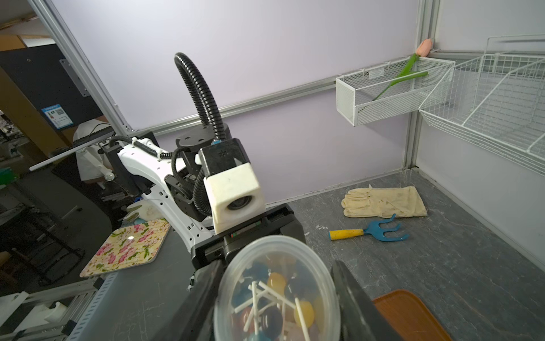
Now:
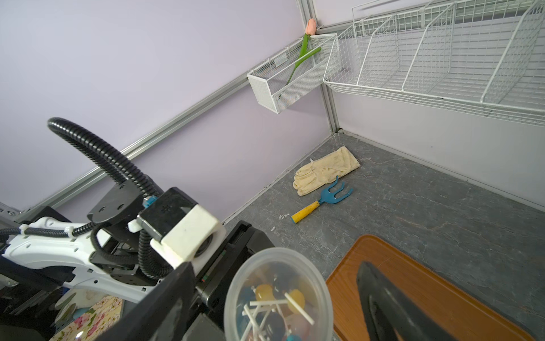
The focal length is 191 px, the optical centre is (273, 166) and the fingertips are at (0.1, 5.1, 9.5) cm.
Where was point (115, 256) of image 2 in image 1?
[185, 181]
